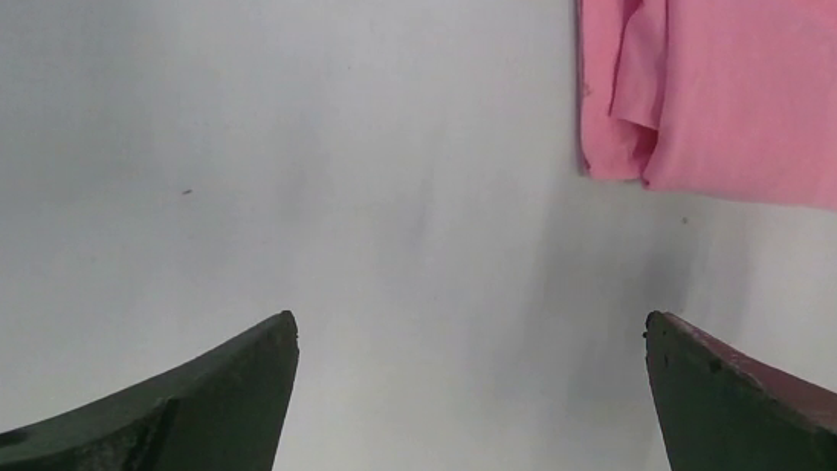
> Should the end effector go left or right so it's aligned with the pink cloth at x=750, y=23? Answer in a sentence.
With respect to the fingers, the pink cloth at x=750, y=23 is located on the right.
